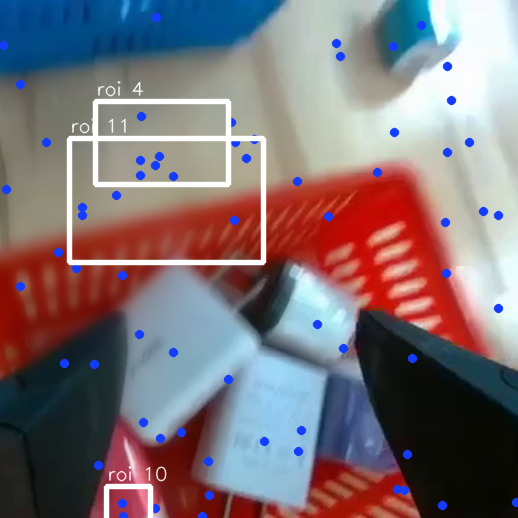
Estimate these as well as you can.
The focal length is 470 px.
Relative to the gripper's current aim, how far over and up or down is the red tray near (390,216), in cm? Translate 5.6 cm to the right and 0.9 cm up.
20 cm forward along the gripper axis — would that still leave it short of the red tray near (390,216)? no
